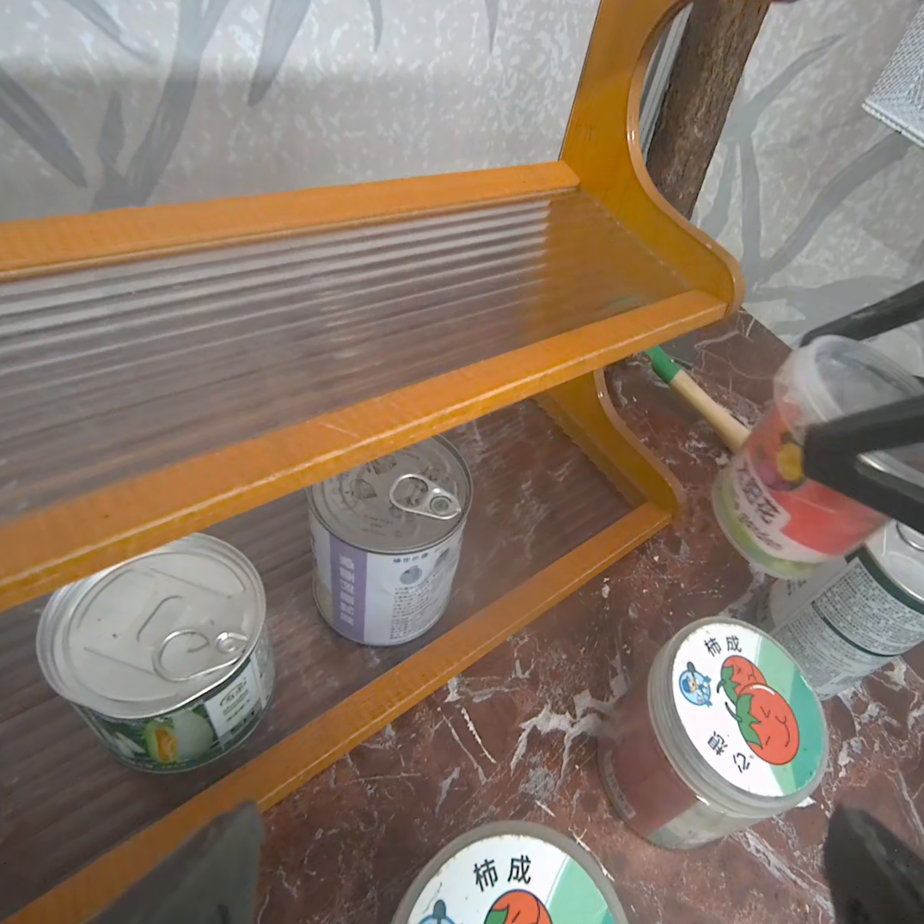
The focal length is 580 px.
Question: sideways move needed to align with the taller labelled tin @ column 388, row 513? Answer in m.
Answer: Left: 0.066 m.

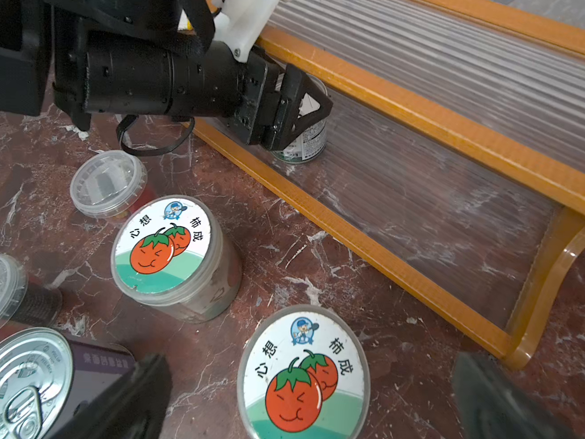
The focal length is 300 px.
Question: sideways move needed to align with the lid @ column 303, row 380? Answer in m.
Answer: Left: 0.005 m.

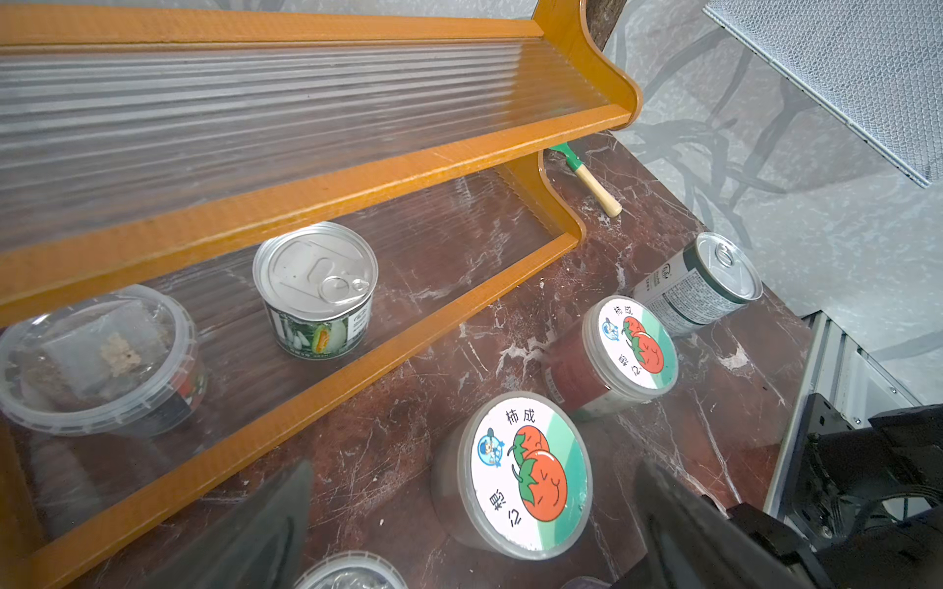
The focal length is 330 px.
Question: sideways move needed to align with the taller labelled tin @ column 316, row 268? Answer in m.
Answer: Left: 0.102 m.

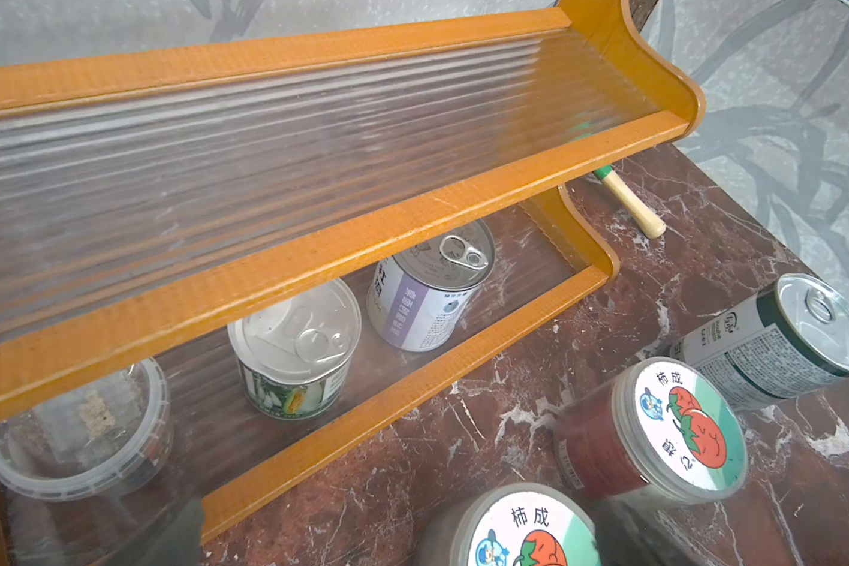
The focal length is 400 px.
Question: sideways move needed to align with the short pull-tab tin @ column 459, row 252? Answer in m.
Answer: Right: 0.042 m.

